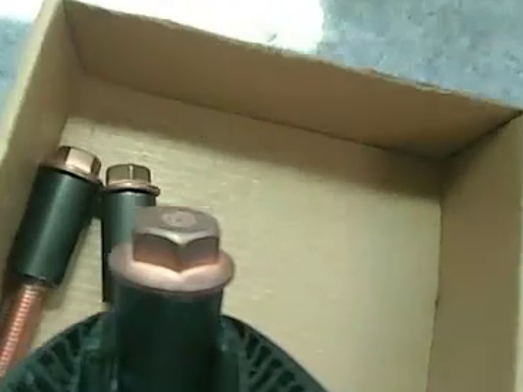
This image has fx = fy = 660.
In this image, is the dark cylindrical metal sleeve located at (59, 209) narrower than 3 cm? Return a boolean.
True
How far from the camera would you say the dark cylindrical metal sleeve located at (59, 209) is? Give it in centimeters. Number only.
20.8
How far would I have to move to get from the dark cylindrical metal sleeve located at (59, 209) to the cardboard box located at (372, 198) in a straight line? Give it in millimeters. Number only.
111
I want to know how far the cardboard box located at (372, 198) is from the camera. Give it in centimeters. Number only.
23.9
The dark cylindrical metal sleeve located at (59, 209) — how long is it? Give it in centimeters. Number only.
3.5
